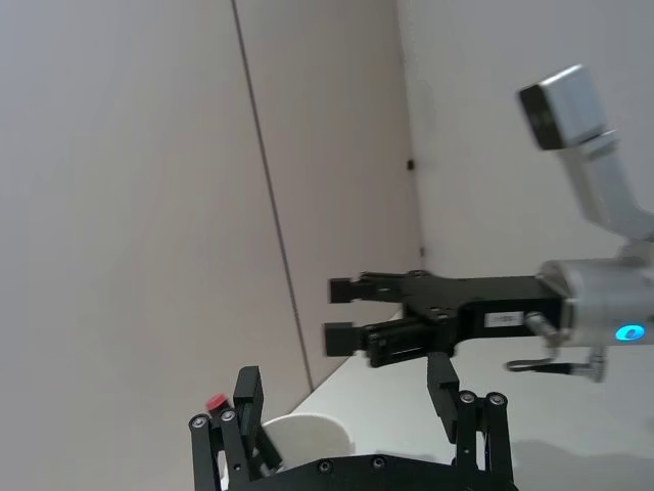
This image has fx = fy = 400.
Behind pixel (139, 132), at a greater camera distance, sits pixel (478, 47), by 12.5 inches.
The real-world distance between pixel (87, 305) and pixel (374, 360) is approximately 9.2 inches.
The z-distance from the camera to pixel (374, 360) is 9.0 inches.
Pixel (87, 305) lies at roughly 12.4 inches from the camera.
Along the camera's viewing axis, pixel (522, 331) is 9.9 inches out.
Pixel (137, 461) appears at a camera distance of 13.6 inches.
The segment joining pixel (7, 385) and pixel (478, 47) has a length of 29.3 inches.
